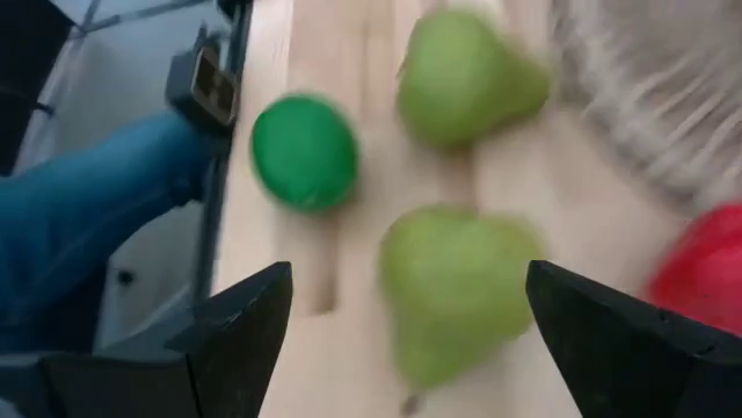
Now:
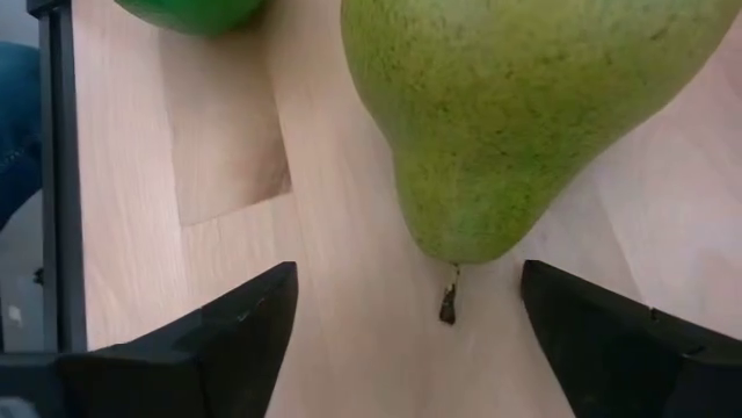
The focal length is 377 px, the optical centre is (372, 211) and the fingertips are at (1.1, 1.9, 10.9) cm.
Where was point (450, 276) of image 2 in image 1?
[415, 390]
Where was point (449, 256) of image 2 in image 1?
[417, 380]
